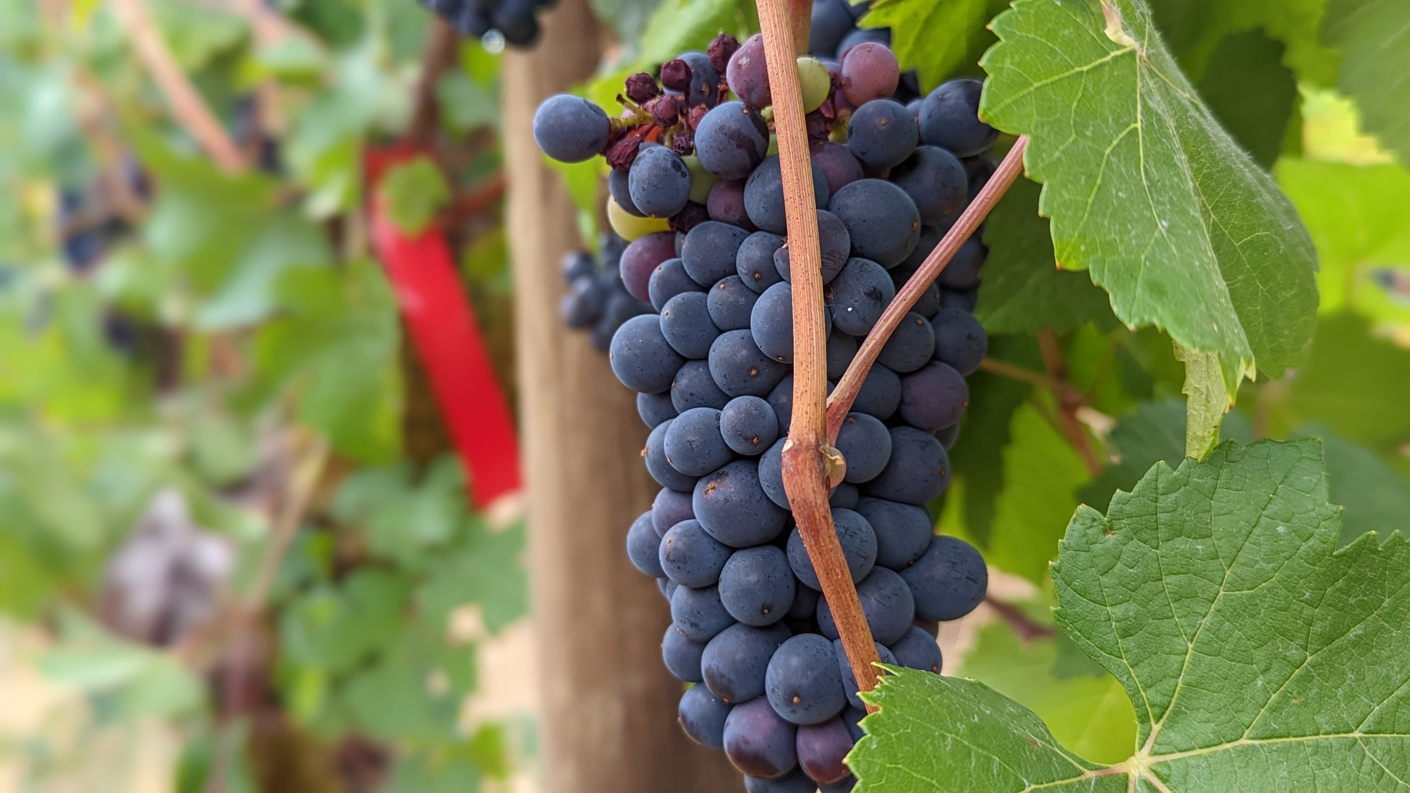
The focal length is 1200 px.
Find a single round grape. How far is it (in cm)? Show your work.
Position in the image: (736, 505)
Edge pixels: (701, 477), (773, 538)
Span in pixels = √((773 - 701)² + (538 - 477)²) = 94 px
Physical span ≈ 1.4 cm
Distance = focal length · physical span / span in pixels = 1200 · 1.4 / 94 = 17.9 cm
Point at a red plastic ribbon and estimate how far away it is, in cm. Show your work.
Position in the image: (447, 342)
Edge pixels: (374, 152), (506, 494)
Span in pixels = √((506 - 374)² + (494 - 152)²) = 367 px
Physical span ≈ 16.2 cm
Distance = focal length · physical span / span in pixels = 1200 · 16.2 / 367 = 53.0 cm
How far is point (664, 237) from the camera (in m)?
0.203
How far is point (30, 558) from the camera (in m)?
0.677
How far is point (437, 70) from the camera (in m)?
0.516
